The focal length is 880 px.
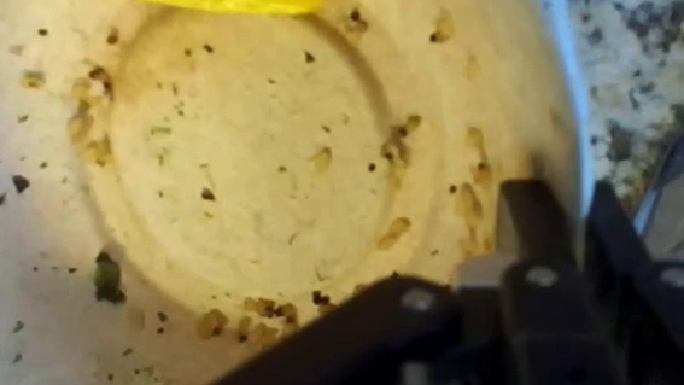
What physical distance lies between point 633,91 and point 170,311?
0.483ft

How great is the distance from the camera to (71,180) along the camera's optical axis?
10.36 inches

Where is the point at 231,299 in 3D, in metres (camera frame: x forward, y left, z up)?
(0.264, 0.032, -0.032)

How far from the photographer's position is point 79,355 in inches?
10.09

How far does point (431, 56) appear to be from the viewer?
215 millimetres

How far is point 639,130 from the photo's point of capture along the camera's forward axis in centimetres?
20.5

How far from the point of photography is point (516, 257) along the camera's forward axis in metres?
0.138

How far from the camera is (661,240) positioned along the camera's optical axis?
210 millimetres

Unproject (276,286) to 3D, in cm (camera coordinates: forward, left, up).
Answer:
(25.8, 1.9, -2.7)

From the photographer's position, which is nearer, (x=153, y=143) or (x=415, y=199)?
(x=415, y=199)

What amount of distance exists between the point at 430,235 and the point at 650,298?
0.351ft

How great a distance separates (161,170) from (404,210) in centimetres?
7.5

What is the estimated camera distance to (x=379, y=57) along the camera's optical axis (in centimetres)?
22.6

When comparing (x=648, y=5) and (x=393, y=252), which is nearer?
(x=648, y=5)

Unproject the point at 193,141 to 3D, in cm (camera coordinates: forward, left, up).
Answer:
(25.4, 4.2, 1.4)

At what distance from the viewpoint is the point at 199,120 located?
251 millimetres

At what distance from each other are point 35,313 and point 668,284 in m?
0.187

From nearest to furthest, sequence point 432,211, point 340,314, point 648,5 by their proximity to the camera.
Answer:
point 340,314 → point 648,5 → point 432,211

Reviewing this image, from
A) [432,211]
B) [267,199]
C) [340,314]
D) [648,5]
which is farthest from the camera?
[267,199]

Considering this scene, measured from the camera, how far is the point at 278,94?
240mm

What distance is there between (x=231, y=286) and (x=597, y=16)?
13.0 cm

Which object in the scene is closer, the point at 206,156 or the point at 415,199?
the point at 415,199

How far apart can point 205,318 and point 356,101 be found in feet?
0.269
